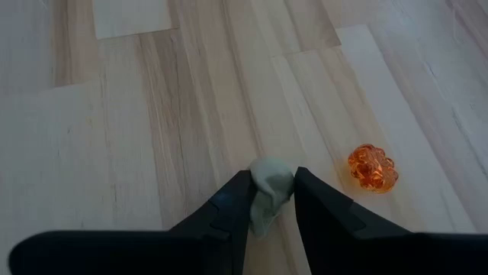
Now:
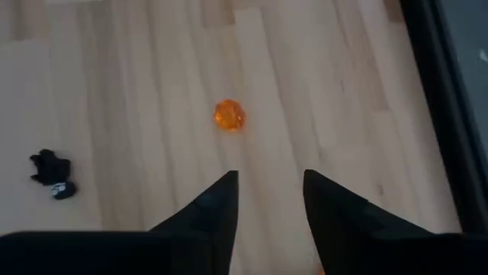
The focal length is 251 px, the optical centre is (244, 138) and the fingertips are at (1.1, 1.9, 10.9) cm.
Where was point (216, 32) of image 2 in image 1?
[319, 57]
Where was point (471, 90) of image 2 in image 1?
out of view
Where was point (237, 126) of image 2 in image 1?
[387, 184]
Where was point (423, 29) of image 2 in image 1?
out of view
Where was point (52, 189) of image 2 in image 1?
out of view
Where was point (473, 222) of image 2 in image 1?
out of view
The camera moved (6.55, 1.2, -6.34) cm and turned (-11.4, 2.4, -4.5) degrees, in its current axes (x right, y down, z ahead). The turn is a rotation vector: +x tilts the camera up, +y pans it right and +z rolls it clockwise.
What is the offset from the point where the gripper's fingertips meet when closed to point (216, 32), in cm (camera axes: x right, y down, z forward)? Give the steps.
Match in image 1: (319, 57)
Lens distortion: small
Without the rotation = (319, 57) rotated by (11.4, -2.4, 4.5) degrees = (322, 5)
Shift in x = 322 - 216 = 106 px
Pixels from centre = 322 - 244 = 78 px
Depth = (focal length × move right - pixels from centre × move ahead) / shift = (251 × 6.55 - 78 × (-6.34)) / 106 = (1644.05 - (-494.52)) / 106 = 2138.57 / 106 = 20.2 cm
Right of the camera = (x - centre x) × depth / focal length = (216 - 244) × 20.2 / 251 = -2.3 cm
Down from the camera = (y - centre y) × depth / focal length = (32 - 138) × 20.2 / 251 = -8.5 cm
From the fingertips = (right, down, depth) - fingertips = (-2.3, -8.5, 20.2) - (1.1, 1.9, 10.9) = (-3.4, -10.4, 9.3) cm
Between the fingers? no
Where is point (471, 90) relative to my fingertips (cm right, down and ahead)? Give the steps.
Match in image 1: out of view, so can't triangulate
Estimated depth ≈ 20.6 cm
Right of the camera ≈ 18.9 cm
Down from the camera ≈ -4.0 cm
From the fingertips = (right, down, depth) - fingertips = (18.9, -4.0, 20.6) - (1.1, 1.9, 10.9) = (17.8, -5.9, 9.7) cm
Between the fingers? no
